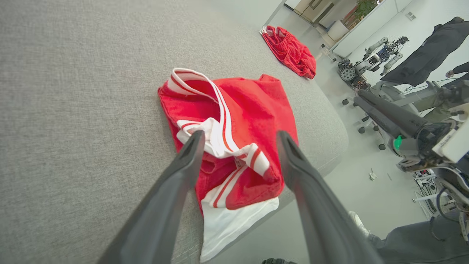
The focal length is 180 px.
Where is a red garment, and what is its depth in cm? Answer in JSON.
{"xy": [292, 53], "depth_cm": 47.5}
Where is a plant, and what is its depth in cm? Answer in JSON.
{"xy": [362, 9], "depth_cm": 331.3}
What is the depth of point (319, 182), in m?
0.07
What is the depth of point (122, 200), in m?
0.14
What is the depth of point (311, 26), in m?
3.56
